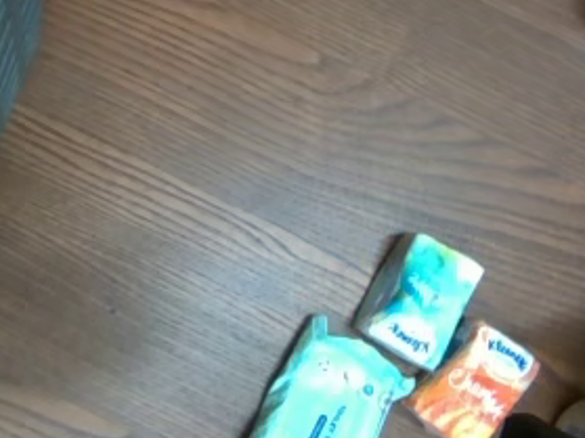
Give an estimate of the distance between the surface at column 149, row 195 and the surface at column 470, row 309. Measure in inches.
I get 9.1 in.

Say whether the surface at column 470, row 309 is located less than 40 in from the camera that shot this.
yes

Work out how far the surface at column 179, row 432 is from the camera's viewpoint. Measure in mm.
436 mm or so.

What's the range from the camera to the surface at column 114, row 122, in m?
I'd estimate 0.438 m.

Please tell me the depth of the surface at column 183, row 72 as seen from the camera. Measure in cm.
Maybe 45.2 cm.

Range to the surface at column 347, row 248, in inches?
Roughly 18.6 in from the viewpoint.

